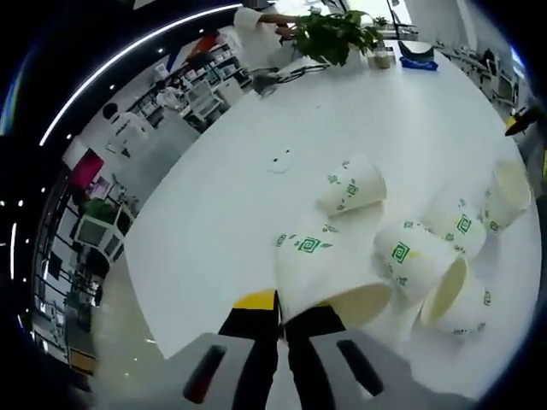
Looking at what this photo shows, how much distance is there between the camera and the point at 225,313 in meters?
0.230

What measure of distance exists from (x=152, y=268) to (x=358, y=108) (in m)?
0.671

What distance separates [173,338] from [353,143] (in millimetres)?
514

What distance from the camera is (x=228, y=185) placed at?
41.1 centimetres

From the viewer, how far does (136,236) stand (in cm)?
52.5

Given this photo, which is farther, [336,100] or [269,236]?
[336,100]

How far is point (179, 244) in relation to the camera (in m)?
0.370

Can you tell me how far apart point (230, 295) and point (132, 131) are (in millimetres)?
2077

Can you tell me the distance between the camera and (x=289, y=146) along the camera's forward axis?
399 millimetres

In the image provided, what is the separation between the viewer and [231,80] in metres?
2.539

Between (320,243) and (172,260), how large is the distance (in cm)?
37.6

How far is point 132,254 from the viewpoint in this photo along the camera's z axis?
0.464 metres

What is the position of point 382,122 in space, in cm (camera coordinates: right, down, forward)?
(22.9, -18.2, 31.8)

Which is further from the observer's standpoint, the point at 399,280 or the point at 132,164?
the point at 132,164

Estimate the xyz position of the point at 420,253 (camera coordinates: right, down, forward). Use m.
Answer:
(0.124, 0.041, 0.117)

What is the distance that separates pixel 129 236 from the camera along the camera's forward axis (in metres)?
0.564

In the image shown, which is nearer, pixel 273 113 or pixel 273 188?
pixel 273 188

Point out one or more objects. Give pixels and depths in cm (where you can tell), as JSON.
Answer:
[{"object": "tipped cup", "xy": [352, 185], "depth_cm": 20.2}, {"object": "held cup", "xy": [320, 272], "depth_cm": 7.9}, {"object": "white worktop", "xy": [222, 213], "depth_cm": 36.0}, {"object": "potted plant", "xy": [329, 34]}]
